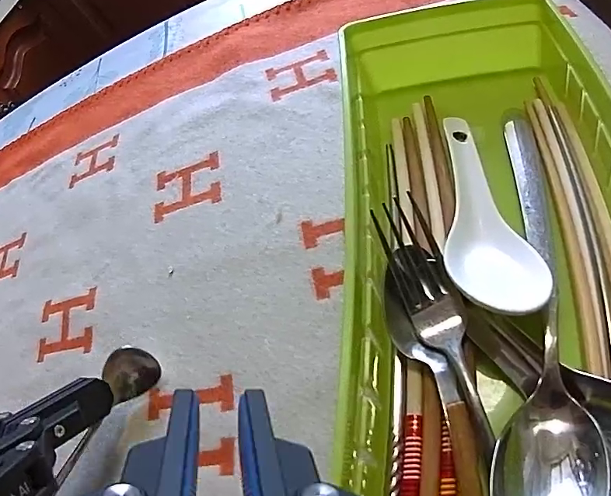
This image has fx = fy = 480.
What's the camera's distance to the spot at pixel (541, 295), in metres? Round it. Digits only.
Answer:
0.14
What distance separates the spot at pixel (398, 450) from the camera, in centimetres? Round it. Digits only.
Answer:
15
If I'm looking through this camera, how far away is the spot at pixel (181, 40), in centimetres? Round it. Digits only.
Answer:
42
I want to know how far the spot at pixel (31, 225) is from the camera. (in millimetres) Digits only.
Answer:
335
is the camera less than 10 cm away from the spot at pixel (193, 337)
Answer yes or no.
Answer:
No
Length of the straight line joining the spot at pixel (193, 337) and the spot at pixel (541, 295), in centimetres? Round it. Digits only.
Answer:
16
